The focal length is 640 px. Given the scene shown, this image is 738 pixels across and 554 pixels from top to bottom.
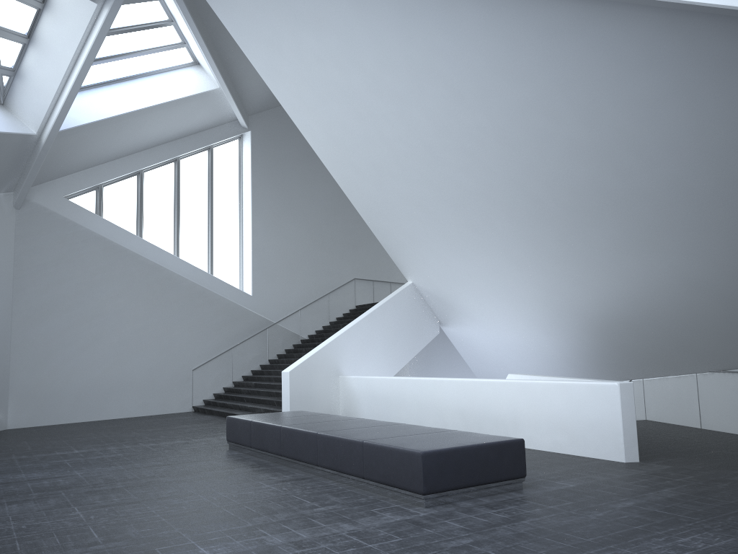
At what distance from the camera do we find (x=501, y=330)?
17.5 metres

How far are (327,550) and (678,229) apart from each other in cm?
707

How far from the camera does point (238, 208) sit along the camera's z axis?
2261 centimetres

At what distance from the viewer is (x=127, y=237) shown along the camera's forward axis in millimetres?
18733

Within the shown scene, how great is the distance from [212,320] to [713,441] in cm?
1476

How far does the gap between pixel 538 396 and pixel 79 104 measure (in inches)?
532

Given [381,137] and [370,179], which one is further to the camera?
[370,179]

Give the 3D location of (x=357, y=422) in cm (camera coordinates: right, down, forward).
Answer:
(-17, 219, 965)

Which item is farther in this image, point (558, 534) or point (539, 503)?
point (539, 503)

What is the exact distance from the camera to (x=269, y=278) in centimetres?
2257

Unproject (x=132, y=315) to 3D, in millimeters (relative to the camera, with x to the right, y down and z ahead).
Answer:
(-6893, 1123, 18608)

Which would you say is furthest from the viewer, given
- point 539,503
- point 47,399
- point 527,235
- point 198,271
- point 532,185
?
point 198,271

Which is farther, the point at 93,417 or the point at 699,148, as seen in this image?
the point at 93,417

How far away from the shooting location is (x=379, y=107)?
12234 millimetres

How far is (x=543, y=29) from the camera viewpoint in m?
8.03

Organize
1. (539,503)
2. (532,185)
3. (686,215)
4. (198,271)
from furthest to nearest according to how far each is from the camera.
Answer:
(198,271) → (532,185) → (686,215) → (539,503)

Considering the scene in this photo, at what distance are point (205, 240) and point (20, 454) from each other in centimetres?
1101

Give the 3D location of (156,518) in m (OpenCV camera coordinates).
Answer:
(-2.15, 2.43, 6.45)

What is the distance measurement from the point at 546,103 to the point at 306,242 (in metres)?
15.8

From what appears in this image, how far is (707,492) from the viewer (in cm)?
690

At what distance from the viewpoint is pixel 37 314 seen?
16.7m

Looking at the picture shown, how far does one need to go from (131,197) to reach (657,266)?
1528cm

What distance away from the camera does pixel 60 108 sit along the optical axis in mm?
14557
